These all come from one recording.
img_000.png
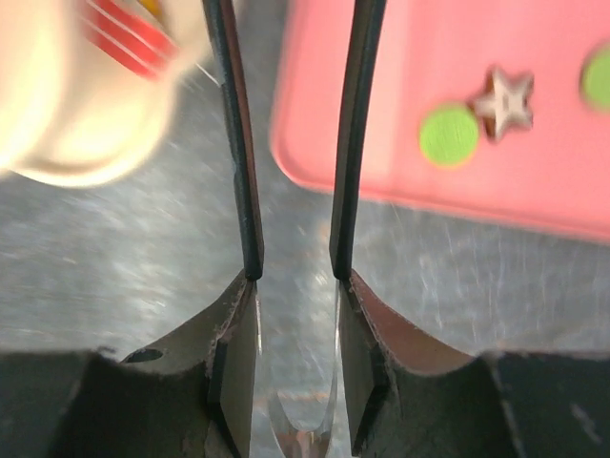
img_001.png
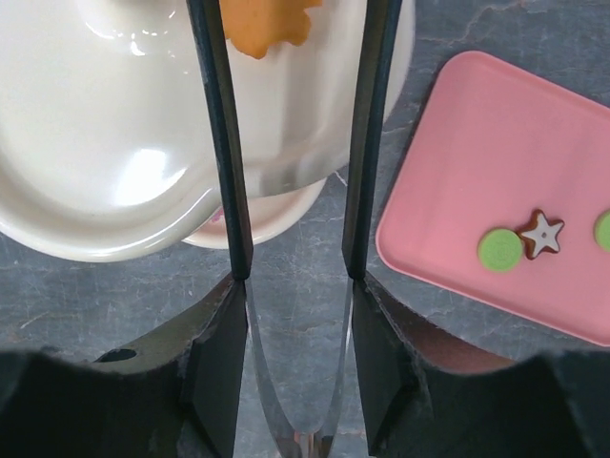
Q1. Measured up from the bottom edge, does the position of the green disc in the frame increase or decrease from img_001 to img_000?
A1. increase

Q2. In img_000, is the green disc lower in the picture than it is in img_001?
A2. no

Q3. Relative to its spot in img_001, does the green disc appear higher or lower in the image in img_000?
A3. higher

